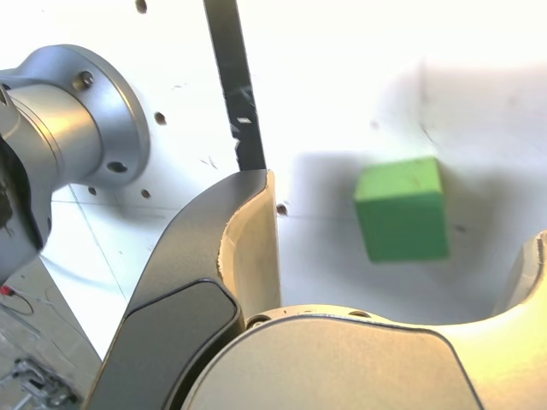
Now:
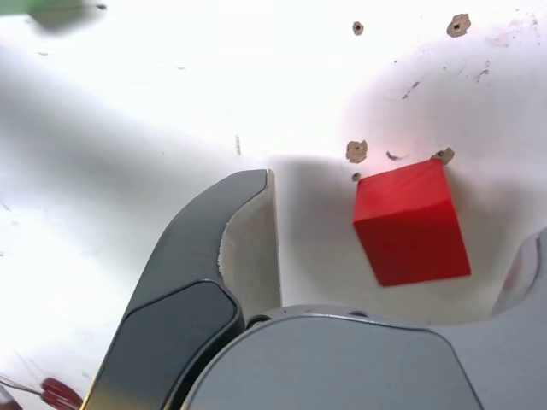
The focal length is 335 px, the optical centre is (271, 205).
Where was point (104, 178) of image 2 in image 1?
hidden
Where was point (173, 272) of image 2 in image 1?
on the gripper
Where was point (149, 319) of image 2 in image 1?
on the gripper
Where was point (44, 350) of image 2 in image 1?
out of view
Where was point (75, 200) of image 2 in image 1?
hidden
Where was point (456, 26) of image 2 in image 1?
out of view
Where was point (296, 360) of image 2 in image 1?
moved
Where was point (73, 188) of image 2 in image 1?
hidden
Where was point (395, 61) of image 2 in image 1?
out of view
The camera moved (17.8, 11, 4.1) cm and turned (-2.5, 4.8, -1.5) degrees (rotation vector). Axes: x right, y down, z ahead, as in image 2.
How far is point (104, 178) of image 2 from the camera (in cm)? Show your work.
Same point in image 1: hidden, so can't triangulate
Depth ≈ 22.8 cm
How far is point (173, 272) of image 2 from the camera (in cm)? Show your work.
Same point in image 1: it moves with the camera, so can't triangulate
Depth ≈ 7.7 cm
